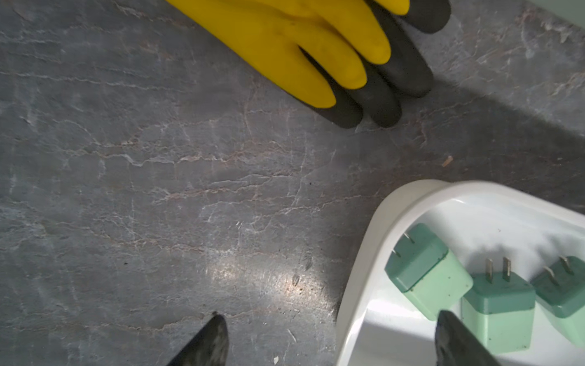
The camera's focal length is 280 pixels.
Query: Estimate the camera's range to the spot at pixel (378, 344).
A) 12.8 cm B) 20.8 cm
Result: B)
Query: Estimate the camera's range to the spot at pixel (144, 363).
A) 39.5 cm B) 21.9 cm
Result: B)
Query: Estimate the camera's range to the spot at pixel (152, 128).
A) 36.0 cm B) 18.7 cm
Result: B)
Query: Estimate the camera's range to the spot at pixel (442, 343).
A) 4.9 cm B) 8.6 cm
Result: B)
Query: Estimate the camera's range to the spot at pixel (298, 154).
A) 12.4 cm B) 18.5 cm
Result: B)
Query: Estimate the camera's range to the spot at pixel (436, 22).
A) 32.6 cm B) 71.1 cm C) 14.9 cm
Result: C)
